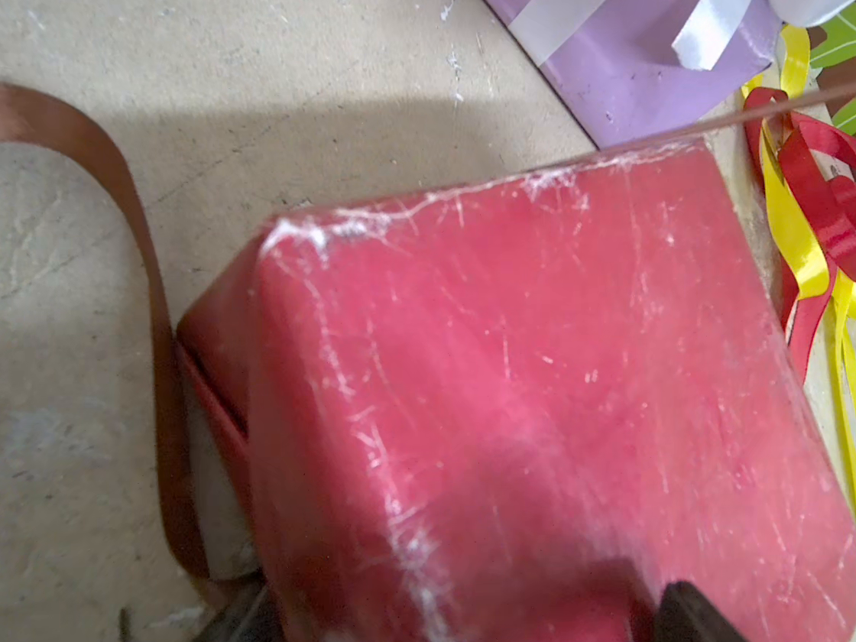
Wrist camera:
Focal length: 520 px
Question: If a hook dragged the lilac box at (614,28) horizontally until it reached the nearer side edge of the picture, would it move left or right?
Answer: right

Question: Pulling the lilac box at (614,28) toward the side edge of the photo it's farthest from: right or left?
Answer: left

